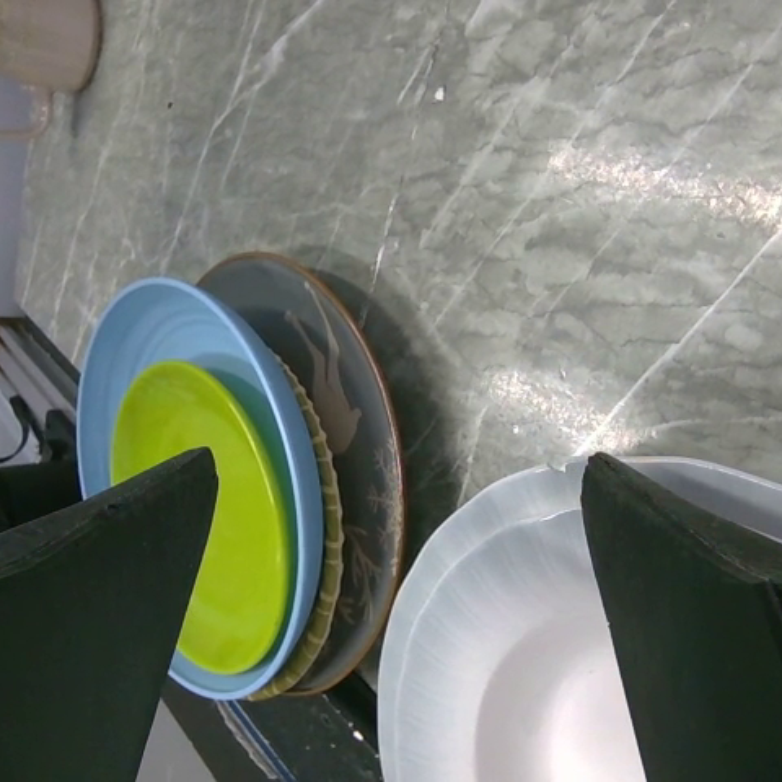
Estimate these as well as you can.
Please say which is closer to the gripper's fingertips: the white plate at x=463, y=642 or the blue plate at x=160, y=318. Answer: the white plate
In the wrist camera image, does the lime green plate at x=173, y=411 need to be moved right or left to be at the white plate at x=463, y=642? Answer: right
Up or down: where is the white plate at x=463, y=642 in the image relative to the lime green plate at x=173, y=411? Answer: down
